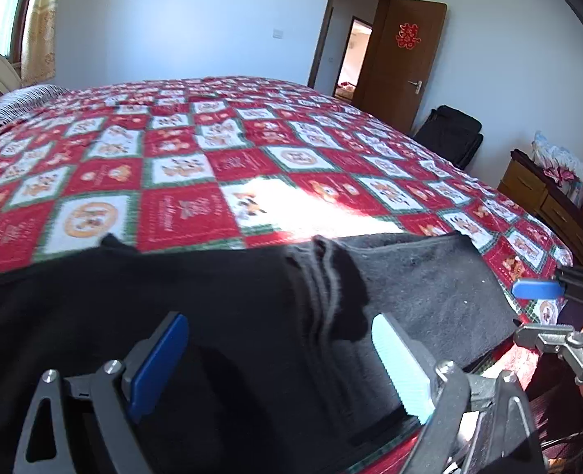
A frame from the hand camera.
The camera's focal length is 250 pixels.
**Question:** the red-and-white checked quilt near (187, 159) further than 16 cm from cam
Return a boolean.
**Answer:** True

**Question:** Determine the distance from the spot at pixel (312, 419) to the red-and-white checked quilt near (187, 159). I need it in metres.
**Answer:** 0.317 m.

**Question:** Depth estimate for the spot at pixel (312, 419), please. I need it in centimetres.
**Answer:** 10.7 cm.

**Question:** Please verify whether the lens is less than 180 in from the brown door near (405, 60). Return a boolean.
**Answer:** True

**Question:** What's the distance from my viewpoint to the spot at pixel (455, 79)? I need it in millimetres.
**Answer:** 1658 mm.

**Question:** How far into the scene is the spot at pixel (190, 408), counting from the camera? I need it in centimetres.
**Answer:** 9.3 cm.

